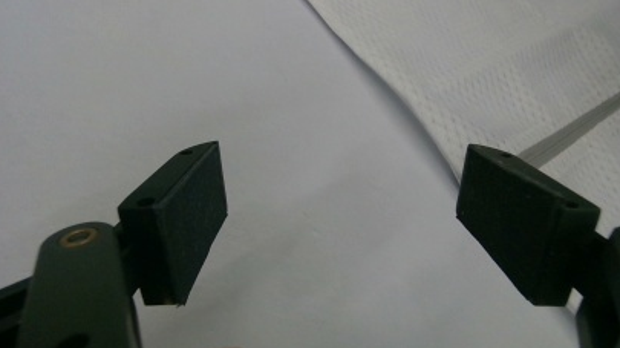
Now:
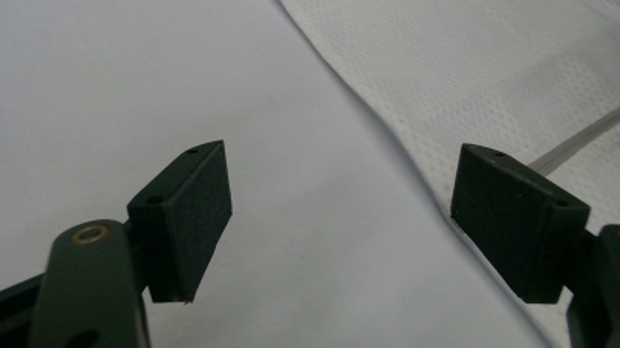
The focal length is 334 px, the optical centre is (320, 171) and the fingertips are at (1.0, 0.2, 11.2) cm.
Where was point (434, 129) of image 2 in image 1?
[448, 101]
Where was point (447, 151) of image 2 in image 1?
[464, 122]
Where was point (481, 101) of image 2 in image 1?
[496, 74]
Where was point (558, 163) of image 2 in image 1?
[576, 136]
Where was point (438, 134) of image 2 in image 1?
[453, 105]
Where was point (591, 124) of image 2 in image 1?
[610, 98]
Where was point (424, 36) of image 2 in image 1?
[436, 9]
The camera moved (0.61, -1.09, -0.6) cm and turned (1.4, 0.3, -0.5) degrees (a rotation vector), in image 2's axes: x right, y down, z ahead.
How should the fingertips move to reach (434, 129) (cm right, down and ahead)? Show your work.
Same point in image 1: (448, 101)
Lens distortion: small
With the camera's turn undone = (448, 101) rotated by (-1.4, -0.3, 0.5) degrees = (446, 111)
Shift in y = 111 − 129 = -18 px
Pixels from centre = 111 − 171 = -60 px
Depth = (focal length × move down − pixels from centre × move ahead) ÷ shift = (334 × (-1.09) − (-60) × (-0.6)) ÷ (-18) = (-364.06 − 36) ÷ (-18) = -400.06 ÷ (-18) = 22.2 cm
Right of the camera = (x − centre x) × depth ÷ focal length = (434 − 320) × 22.2 ÷ 334 = 7.6 cm
Down from the camera = (y − centre y) × depth ÷ focal length = (129 − 171) × 22.2 ÷ 334 = -2.8 cm
Offset = (right, down, depth) − fingertips = (7.6, -2.8, 22.2) − (1.0, 0.2, 11.2) = (6.6, -3.0, 11.0) cm
Would the fingertips close on that exact spot? no
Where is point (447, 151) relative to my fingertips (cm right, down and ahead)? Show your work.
Same point in image 1: (464, 122)
Lens distortion: small
With the camera's turn undone = (464, 122) rotated by (-1.4, -0.3, 0.5) degrees = (462, 132)
Shift in y = 132 − 151 = -19 px
Pixels from centre = 132 − 171 = -39 px
Depth = (focal length × move down − pixels from centre × move ahead) ÷ shift = (334 × (-1.09) − (-39) × (-0.6)) ÷ (-19) = (-364.06 − 23.4) ÷ (-19) = -387.46 ÷ (-19) = 20.4 cm
Right of the camera ≈ 7.9 cm
Down from the camera ≈ -1.3 cm
Offset = (right, down, depth) − fingertips = (7.9, -1.3, 20.4) − (1.0, 0.2, 11.2) = (6.9, -1.5, 9.2) cm
Would the fingertips close on that exact spot? no
